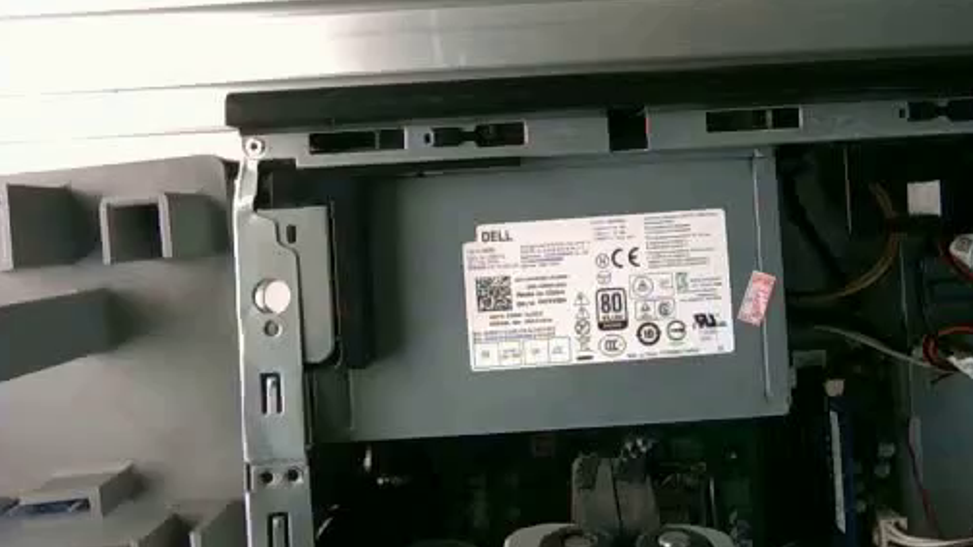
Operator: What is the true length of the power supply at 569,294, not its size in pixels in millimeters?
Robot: 119mm
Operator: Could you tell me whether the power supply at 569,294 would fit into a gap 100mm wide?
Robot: Yep
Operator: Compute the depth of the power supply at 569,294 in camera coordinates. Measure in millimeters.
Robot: 224mm
